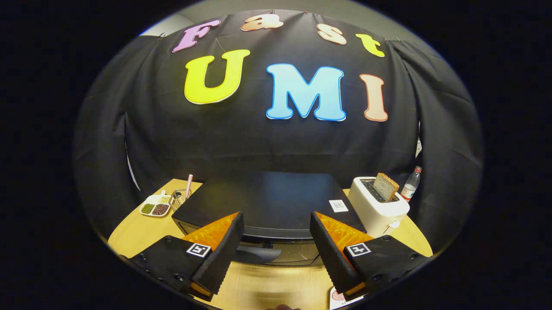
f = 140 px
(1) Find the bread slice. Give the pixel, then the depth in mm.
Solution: (384, 186), 298 millimeters
